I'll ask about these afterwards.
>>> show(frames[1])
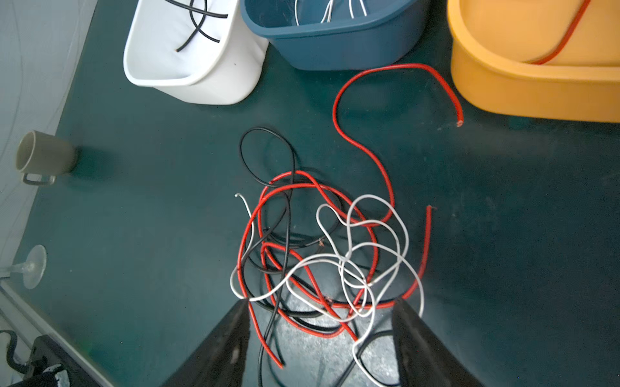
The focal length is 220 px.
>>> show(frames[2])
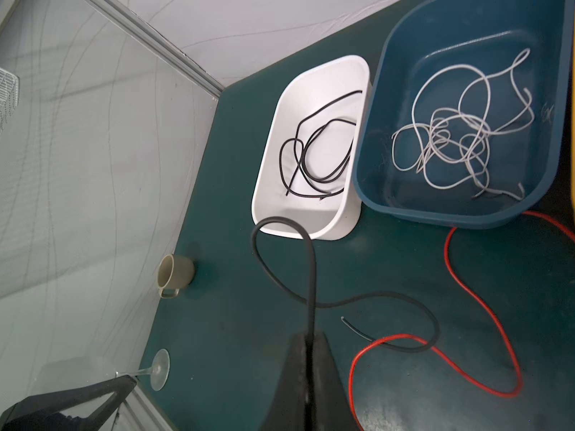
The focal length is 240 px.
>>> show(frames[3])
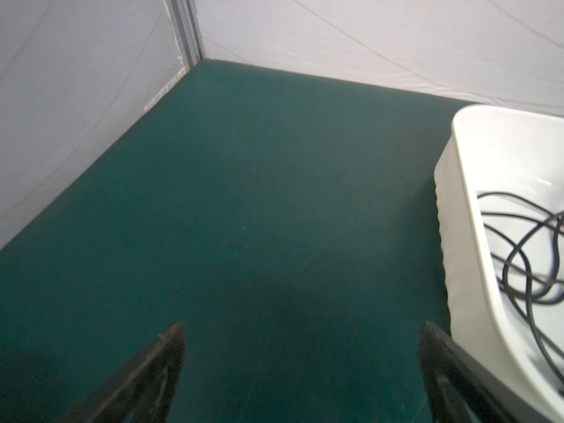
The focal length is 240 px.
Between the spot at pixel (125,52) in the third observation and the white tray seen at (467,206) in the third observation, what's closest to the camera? white tray seen at (467,206) in the third observation
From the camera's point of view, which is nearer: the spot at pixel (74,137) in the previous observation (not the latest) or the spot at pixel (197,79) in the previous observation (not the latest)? spot at pixel (74,137) in the previous observation (not the latest)
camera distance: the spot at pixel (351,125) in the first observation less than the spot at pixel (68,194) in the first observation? Yes.
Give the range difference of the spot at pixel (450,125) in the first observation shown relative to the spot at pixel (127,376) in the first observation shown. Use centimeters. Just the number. -8.7
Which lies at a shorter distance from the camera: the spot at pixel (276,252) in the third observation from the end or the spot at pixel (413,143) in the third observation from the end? spot at pixel (413,143) in the third observation from the end
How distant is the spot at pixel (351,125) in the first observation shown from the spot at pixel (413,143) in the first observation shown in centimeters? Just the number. 5.6
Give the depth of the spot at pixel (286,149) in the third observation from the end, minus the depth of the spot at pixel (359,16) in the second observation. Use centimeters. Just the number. -20.5
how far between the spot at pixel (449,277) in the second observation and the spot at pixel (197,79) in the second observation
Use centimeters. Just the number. 75.0
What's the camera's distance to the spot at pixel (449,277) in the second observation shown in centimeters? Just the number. 23.5
